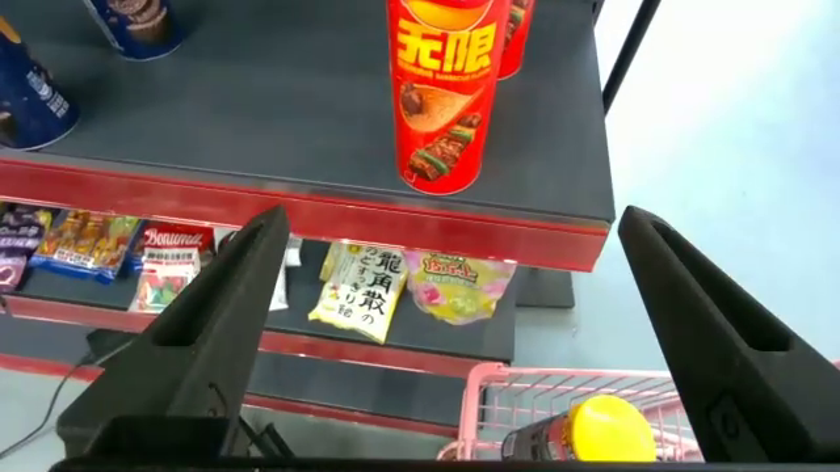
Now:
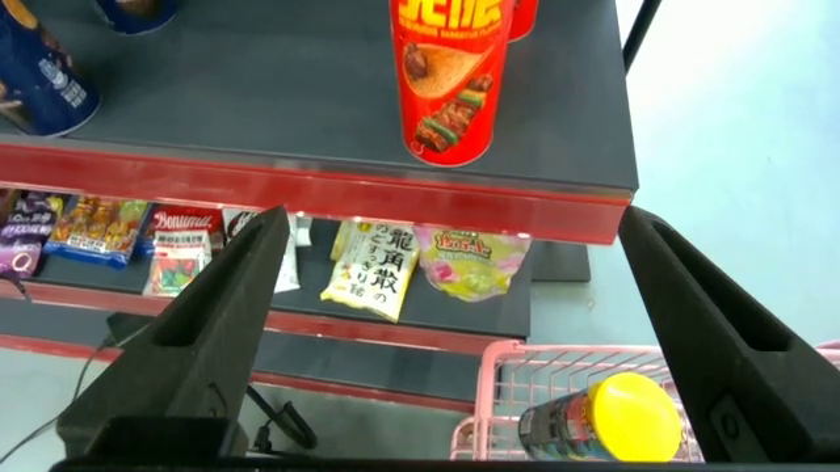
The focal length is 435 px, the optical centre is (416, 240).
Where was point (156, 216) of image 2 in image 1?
[147, 233]
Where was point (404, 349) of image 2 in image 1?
[390, 371]
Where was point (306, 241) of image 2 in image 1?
[296, 262]
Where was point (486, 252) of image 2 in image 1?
[472, 276]
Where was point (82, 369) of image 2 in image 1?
[57, 386]
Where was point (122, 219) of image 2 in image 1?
[112, 235]
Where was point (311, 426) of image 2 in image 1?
[292, 449]
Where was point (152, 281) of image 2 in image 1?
[139, 297]
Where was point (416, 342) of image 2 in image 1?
[402, 364]
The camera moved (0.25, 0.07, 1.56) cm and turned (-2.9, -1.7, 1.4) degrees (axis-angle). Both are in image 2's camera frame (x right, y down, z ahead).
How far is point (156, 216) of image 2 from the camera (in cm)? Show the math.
In image 1: (147, 233)
Lens distortion: small
With the camera's turn undone = (147, 233) rotated by (2.9, 1.7, -1.4) degrees = (164, 218)
Parallax in x = 164 - 156 = 8 px, too small to triangulate
Estimated depth ≈ 75.0 cm
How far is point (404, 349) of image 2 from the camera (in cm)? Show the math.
In image 1: (390, 371)
Lens distortion: small
With the camera's turn undone = (390, 371) rotated by (2.9, 1.7, -1.4) degrees = (406, 348)
Parallax in x = 406 - 404 = 2 px, too small to triangulate
Estimated depth ≈ 102.4 cm
